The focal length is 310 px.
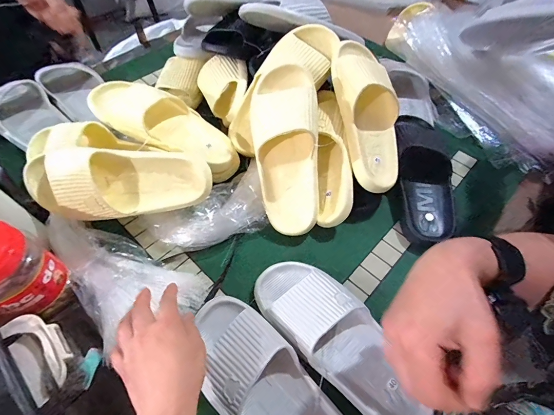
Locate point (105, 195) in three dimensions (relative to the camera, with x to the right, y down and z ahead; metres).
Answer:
(-0.245, -0.017, 0.469)

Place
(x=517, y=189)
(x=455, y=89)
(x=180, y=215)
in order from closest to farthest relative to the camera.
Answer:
(x=180, y=215) → (x=517, y=189) → (x=455, y=89)

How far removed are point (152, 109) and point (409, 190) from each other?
44.5 cm

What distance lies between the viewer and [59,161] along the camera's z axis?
442 millimetres

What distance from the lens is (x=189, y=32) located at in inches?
30.27

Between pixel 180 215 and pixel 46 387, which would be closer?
pixel 46 387

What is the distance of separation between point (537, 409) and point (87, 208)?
1.719ft

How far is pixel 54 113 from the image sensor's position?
66.0cm

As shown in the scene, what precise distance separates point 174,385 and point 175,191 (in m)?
0.274

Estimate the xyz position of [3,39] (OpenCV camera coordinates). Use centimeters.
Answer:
(-64.2, -39.7, 78.3)

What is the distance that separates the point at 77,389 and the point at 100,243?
0.186m

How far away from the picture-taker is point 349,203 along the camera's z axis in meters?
0.479

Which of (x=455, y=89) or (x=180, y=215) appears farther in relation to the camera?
(x=455, y=89)

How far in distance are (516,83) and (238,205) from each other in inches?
26.08

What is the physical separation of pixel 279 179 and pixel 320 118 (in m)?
0.128

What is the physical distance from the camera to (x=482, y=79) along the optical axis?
2.022 ft

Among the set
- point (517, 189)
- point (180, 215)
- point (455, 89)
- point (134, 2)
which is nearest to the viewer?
point (180, 215)

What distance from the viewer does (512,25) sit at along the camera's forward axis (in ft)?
2.004

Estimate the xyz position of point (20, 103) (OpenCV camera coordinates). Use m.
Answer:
(-0.546, -0.223, 0.708)

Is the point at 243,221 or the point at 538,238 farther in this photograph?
the point at 243,221

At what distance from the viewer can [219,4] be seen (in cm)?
57.8

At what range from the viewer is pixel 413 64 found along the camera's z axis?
702 mm

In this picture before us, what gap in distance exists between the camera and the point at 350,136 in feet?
1.657
